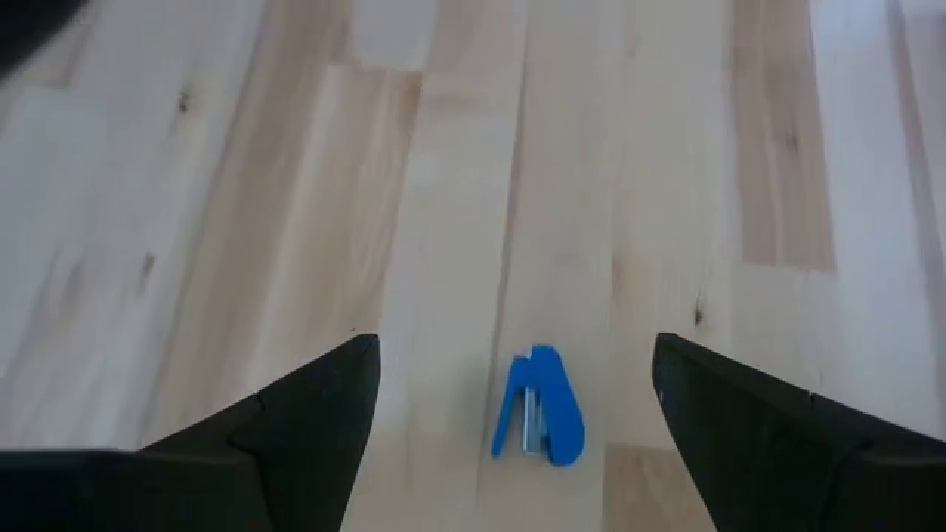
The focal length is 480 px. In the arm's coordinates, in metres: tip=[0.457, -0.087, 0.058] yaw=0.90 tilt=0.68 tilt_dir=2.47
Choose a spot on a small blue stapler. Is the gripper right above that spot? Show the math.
Small blue stapler: pixel (540, 426)
Spot straight below the gripper: (507, 380)
Offset right in the picture: about 0.010 m
Offset up in the picture: about -0.015 m
Picture right, in the arm's axes = (cos(yaw), sin(yaw)) = (cos(0.90), sin(0.90)) = (0.622, 0.783)
Picture up, in the arm's axes = (-sin(yaw), cos(yaw)) = (-0.783, 0.622)
Move = offset right * picture right + offset up * picture up = 0.010 * (0.622, 0.783) + (-0.015) * (-0.783, 0.622) = (0.018, -0.001) m
New position = tip + move = (0.457, -0.087) + (0.018, -0.001) = (0.475, -0.088) m
Distance to move = sqrt(0.018^2 + (-0.001)^2) = 0.018 m
Lined up (within 0.02 m)? 0.018 < 0.02, so yes
